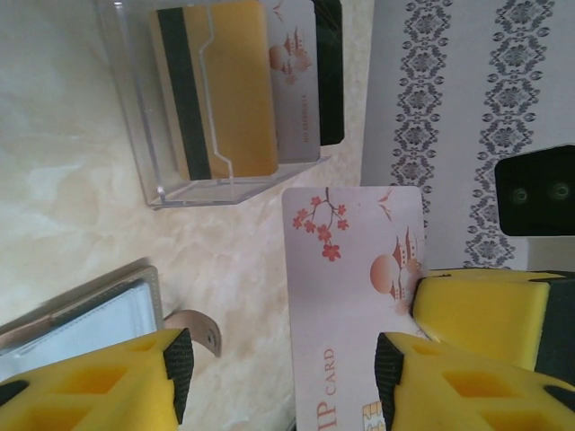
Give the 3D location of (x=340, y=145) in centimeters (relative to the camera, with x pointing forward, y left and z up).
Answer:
(47.0, -7.8, 9.6)

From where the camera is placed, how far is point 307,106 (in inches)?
8.11

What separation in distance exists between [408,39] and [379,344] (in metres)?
0.621

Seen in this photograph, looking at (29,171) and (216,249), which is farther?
(216,249)

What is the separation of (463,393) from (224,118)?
6.33 inches

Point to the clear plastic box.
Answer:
[147,117]

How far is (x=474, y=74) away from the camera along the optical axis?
547 mm

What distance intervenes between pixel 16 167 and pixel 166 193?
79 millimetres

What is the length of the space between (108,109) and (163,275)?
0.097 m

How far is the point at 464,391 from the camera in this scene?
72 millimetres

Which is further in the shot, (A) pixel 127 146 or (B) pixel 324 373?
(A) pixel 127 146

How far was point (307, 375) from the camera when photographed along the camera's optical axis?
4.16 inches

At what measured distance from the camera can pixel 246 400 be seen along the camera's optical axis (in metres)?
0.318

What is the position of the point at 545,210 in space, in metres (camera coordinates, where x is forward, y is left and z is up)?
(0.166, -0.125, 0.004)

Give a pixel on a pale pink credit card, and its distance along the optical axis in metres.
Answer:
(354, 268), 0.112 metres

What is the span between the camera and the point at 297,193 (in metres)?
0.105

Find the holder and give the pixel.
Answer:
(80, 313)

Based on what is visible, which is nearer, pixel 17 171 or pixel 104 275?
pixel 17 171

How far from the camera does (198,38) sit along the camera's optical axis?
0.563 ft

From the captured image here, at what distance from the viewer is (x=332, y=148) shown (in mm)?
446
